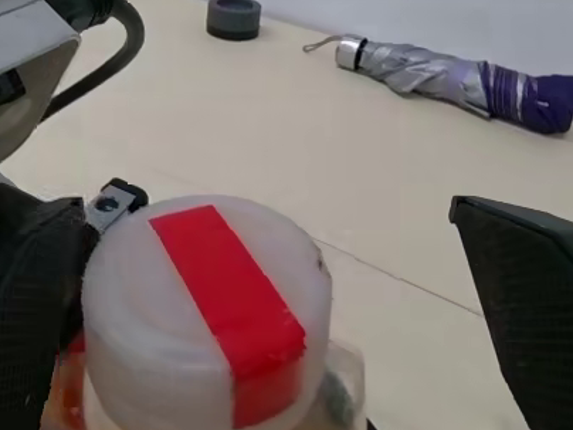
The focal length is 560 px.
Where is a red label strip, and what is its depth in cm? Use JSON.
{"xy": [261, 338], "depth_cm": 7.7}
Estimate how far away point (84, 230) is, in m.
0.099
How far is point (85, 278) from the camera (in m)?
0.094
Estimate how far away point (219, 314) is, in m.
0.081
